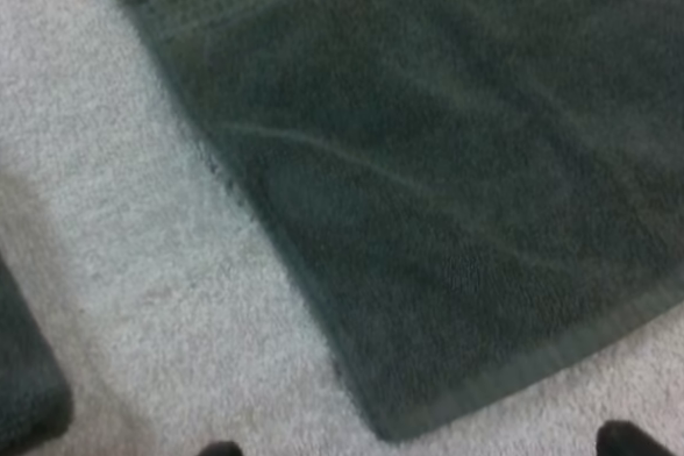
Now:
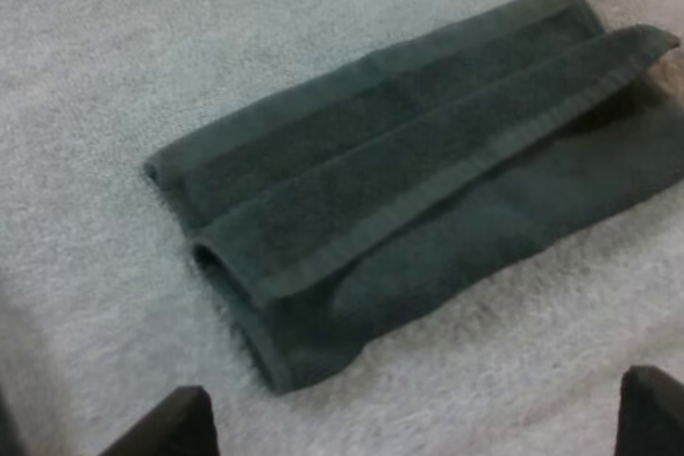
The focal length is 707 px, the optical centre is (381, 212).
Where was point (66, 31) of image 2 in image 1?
out of view
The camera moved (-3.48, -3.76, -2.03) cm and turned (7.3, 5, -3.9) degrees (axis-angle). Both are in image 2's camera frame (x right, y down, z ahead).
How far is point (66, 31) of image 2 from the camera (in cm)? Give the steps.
Same point in image 1: out of view, so can't triangulate
Depth ≈ 32.7 cm
